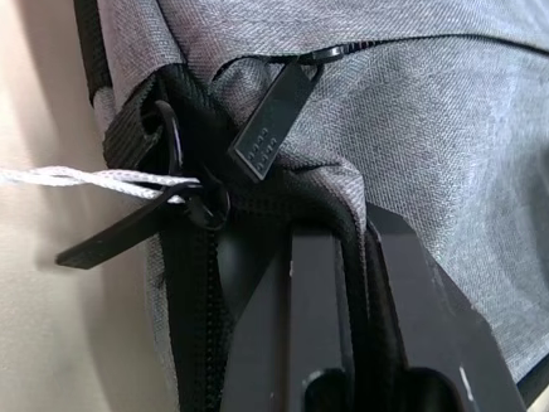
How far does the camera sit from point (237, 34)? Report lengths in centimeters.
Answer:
9.3 cm
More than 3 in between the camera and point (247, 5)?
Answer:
Yes
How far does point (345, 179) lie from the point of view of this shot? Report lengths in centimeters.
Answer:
8.2 cm
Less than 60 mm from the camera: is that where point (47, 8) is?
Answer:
No
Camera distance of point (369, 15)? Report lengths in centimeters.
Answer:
11.5 cm
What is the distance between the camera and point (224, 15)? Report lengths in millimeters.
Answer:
94 mm
